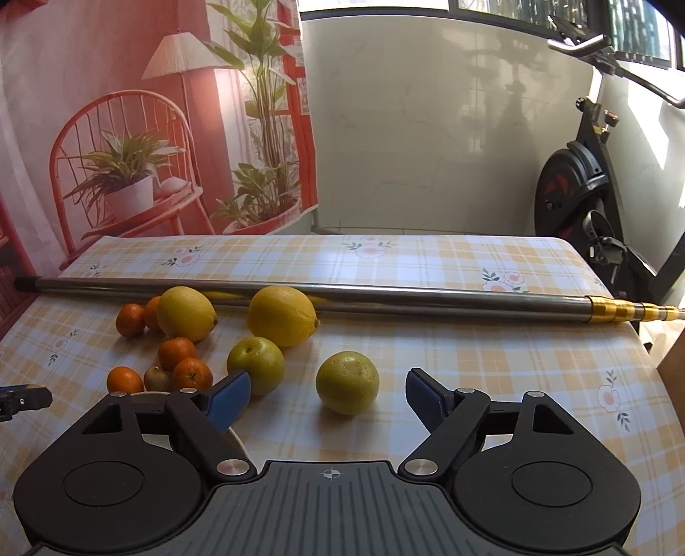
Is it the case that the surface at (141, 344) lies farther from the camera than the surface at (221, 153)? (Y/N)
Answer: N.
From where the camera stands, is the surface at (110, 160) or the surface at (284, 144) closer?
Answer: The surface at (110, 160).
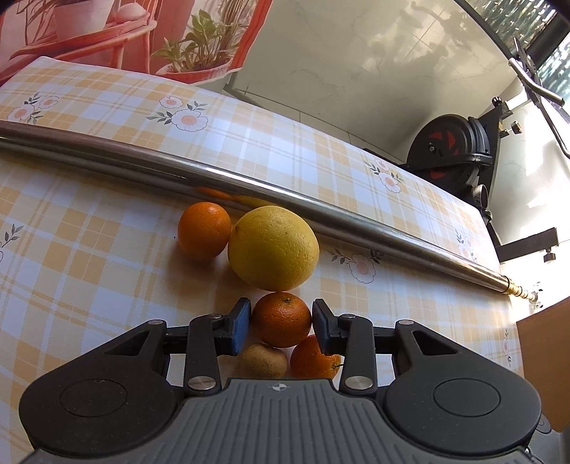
Is it the case that the surface at (476, 278) lies farther from the camera than the surface at (72, 130)? (Y/N)
Answer: Y.
From where the camera stands, is the surface at (350, 36) or the surface at (344, 131) closer?
Answer: The surface at (350, 36).
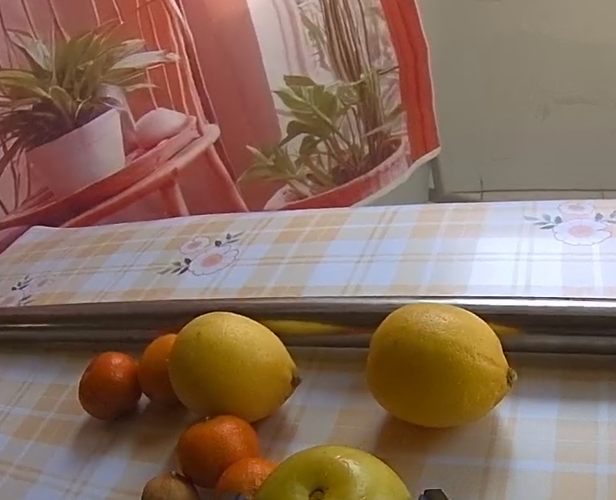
Is it the case that the surface at (240, 390) lies farther from the camera than the surface at (522, 105)? (Y/N)
Answer: N.
From where the camera stands, is the surface at (420, 182) or the surface at (106, 43) closer?
Answer: The surface at (106, 43).
